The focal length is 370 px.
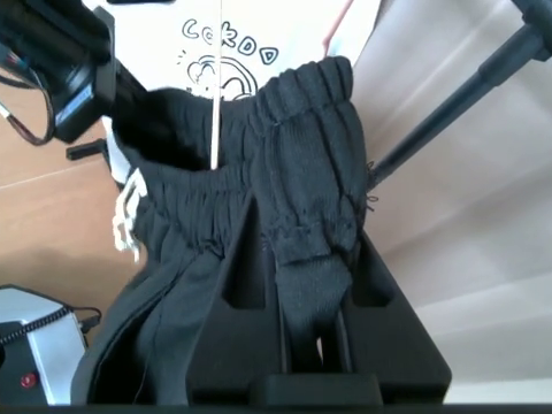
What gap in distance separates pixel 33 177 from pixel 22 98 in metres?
0.285

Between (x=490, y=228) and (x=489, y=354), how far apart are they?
25.7cm

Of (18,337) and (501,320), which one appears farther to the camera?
(18,337)

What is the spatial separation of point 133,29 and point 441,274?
28.38 inches

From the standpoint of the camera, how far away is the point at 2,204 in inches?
46.76

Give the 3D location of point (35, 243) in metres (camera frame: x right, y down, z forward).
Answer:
(-0.787, 0.119, 1.177)

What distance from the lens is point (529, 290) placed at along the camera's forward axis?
557mm

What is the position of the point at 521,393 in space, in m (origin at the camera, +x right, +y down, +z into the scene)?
(0.412, 0.314, 0.620)

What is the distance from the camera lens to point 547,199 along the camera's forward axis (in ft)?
1.589

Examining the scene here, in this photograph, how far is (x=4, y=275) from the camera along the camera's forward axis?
1.111 metres

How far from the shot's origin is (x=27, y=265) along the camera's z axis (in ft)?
3.755

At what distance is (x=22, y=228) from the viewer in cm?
118.1

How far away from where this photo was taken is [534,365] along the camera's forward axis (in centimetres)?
59.5

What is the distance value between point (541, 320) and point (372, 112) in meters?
0.420

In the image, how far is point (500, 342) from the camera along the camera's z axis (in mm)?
634

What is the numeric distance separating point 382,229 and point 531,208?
0.997ft

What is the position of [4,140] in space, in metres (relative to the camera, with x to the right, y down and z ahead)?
(-0.962, -0.234, 1.269)

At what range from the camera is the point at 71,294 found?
115.7 centimetres

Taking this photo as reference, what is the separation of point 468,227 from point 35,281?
3.981 feet
